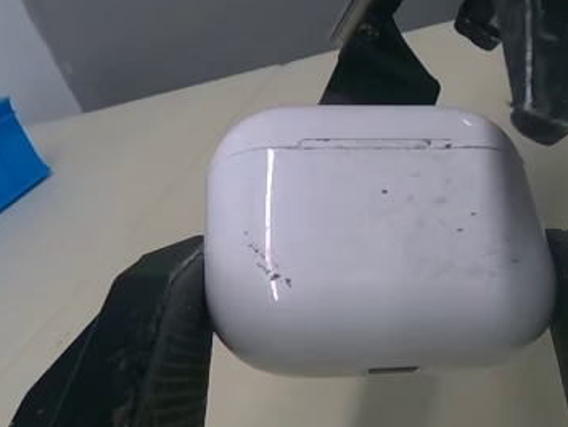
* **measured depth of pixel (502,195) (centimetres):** 8.6
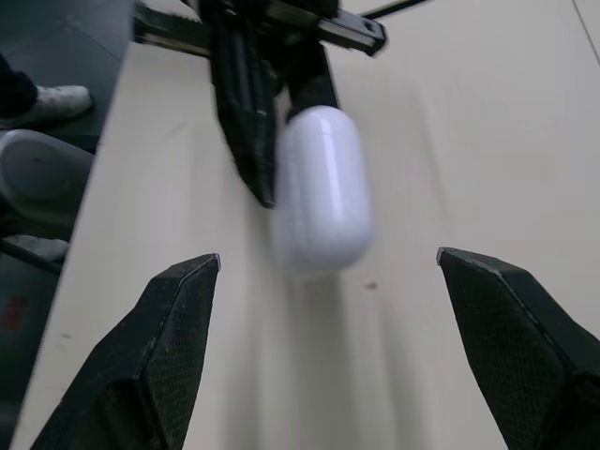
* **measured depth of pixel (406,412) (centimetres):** 19.0
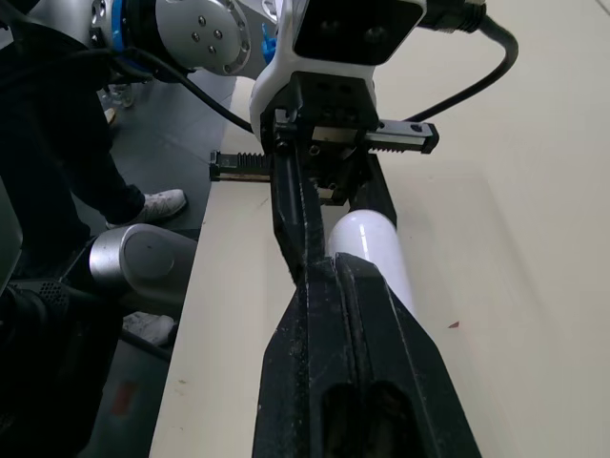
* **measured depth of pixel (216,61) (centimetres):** 23.6
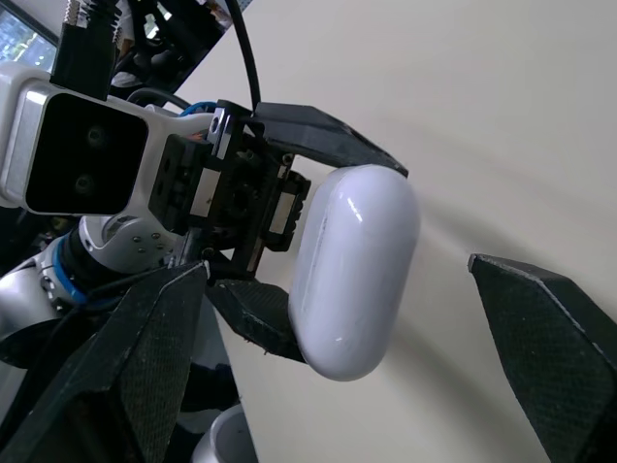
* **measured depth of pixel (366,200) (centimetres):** 8.5
